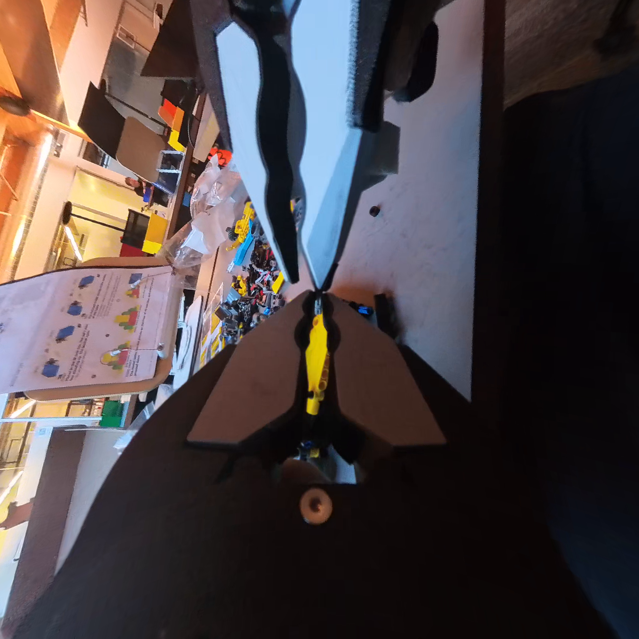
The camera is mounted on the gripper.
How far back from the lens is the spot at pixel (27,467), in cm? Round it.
Approximately 395 cm.
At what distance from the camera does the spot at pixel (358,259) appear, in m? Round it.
Approximately 0.22 m.
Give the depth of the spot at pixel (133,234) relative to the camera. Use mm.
Approximately 3391 mm.
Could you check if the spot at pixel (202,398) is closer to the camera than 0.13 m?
Yep.
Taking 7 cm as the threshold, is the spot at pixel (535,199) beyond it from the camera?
Yep.
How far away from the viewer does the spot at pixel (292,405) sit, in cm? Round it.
Approximately 7 cm.
